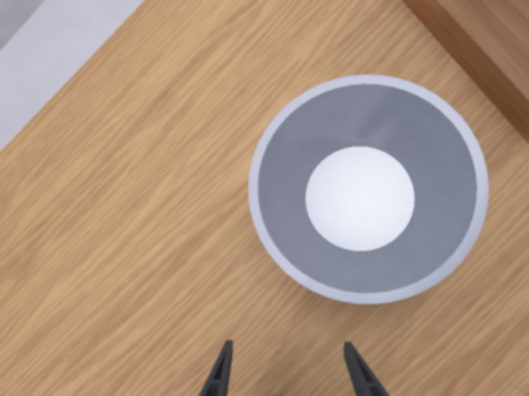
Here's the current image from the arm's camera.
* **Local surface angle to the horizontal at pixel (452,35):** 90 deg
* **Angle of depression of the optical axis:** 76 deg
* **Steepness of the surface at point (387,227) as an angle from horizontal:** 0 deg
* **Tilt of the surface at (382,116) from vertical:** 28 deg
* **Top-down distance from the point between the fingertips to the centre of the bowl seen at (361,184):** 0.075 m
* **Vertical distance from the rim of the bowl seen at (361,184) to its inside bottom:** 0.039 m
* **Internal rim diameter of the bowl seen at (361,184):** 0.096 m
